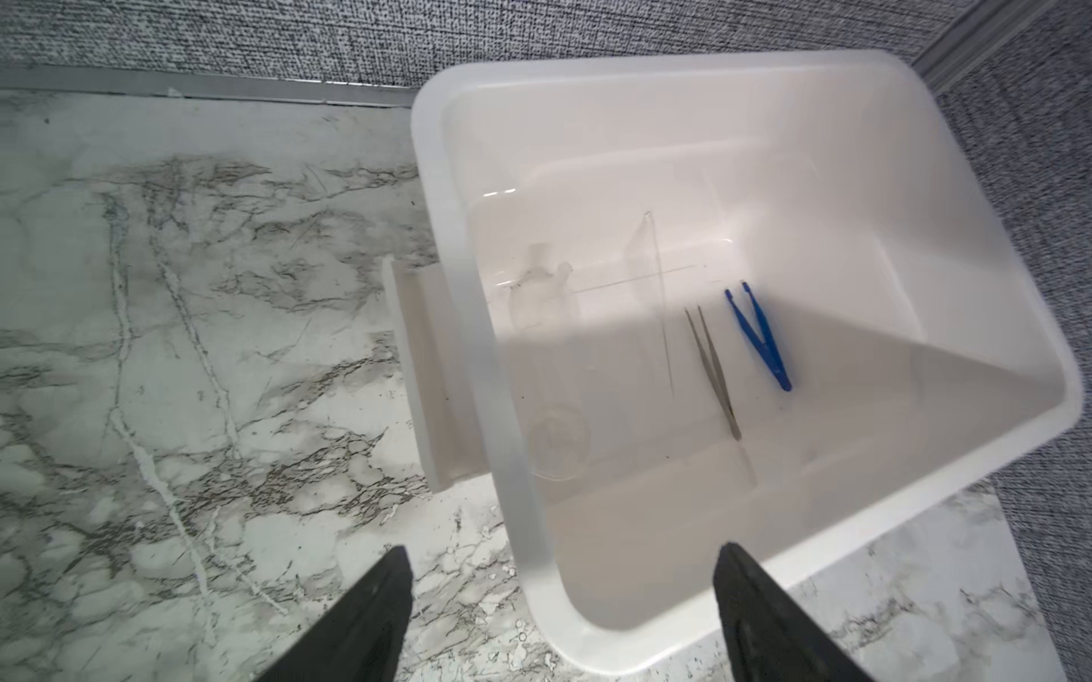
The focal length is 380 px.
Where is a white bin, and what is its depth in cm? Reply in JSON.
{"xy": [456, 296], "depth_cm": 14.4}
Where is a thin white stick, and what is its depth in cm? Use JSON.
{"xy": [662, 314], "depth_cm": 36.0}
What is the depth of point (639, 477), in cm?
31.8
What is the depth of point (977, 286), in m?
0.239
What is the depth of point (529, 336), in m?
0.326
